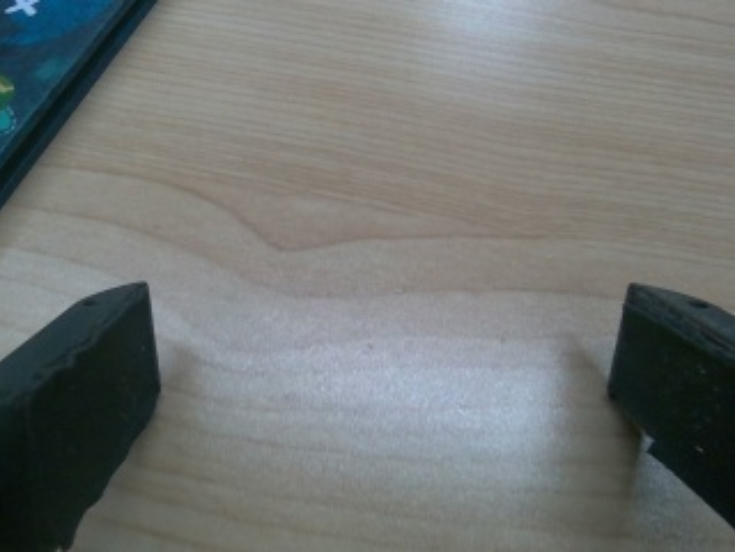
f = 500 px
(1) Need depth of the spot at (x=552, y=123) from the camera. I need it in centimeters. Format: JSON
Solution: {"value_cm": 13.3}
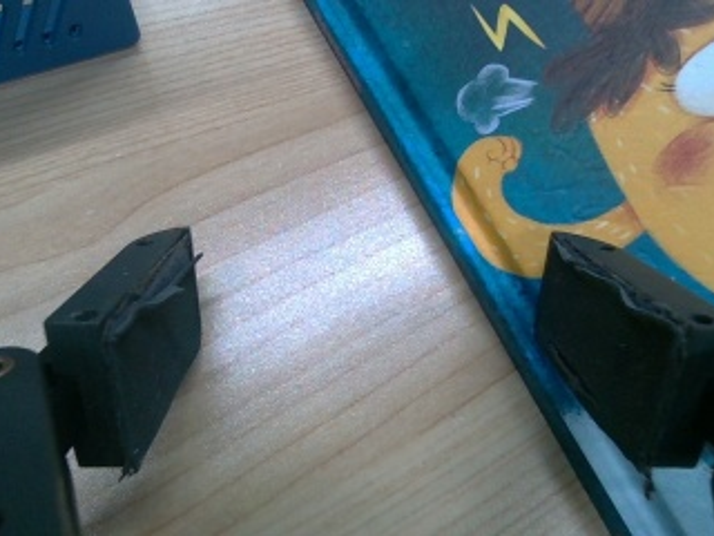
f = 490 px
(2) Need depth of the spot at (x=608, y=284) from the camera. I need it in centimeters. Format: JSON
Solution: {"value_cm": 7.6}
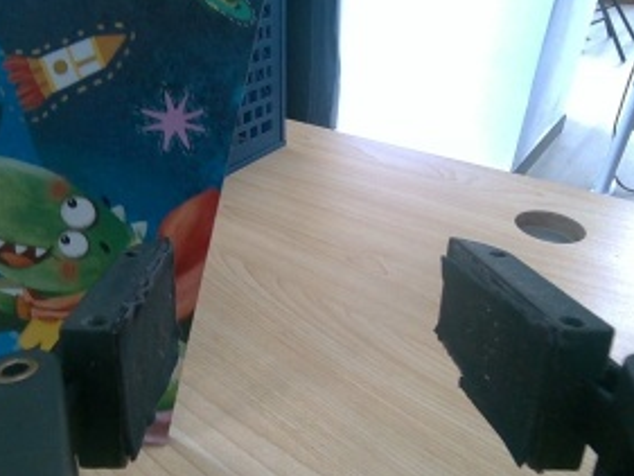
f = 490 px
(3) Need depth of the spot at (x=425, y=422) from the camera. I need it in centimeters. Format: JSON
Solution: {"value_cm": 23.9}
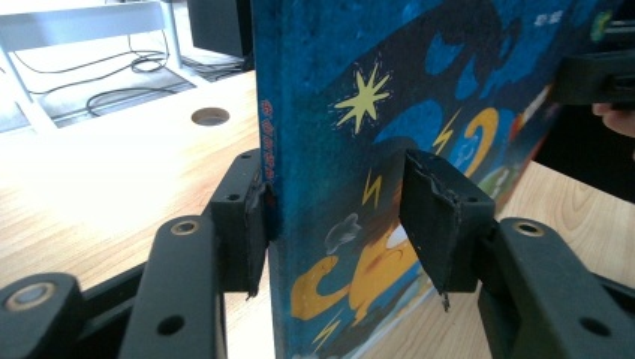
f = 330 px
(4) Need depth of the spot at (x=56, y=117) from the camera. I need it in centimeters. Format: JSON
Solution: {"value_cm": 144.6}
